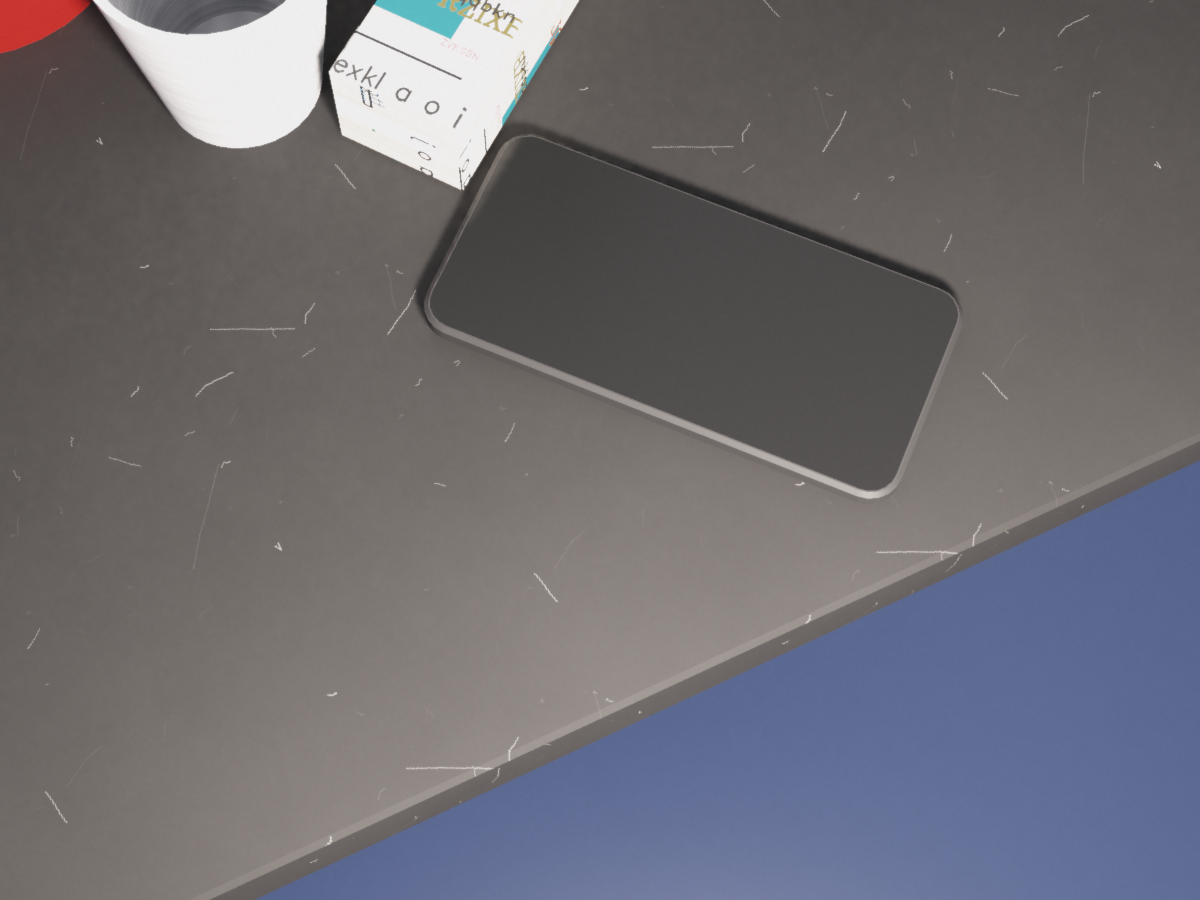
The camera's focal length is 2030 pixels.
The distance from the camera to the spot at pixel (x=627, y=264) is 25.5 in.
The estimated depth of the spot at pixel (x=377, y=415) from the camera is 25.0 in.
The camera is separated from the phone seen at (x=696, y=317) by 25.2 in.
